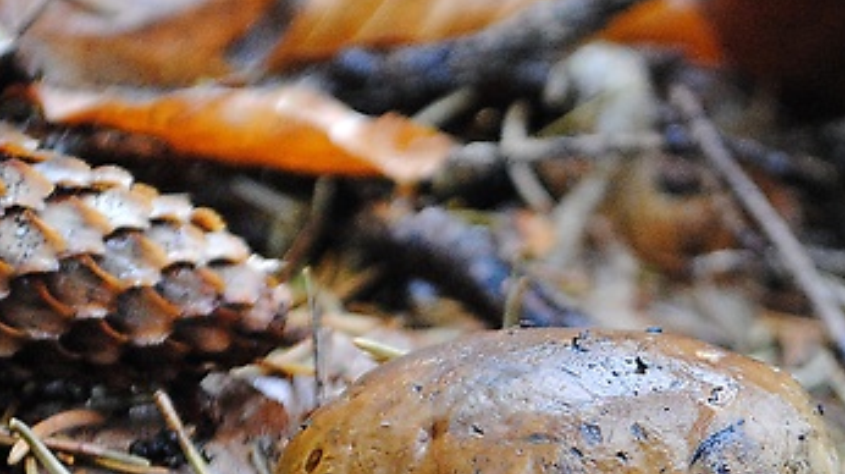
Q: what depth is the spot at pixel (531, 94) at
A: 31.4 centimeters
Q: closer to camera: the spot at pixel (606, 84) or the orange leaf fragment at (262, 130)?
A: the orange leaf fragment at (262, 130)
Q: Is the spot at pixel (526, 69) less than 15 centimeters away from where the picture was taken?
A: no
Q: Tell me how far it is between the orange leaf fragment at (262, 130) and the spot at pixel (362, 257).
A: 3.4 centimeters
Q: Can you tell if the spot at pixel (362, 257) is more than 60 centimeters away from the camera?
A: no
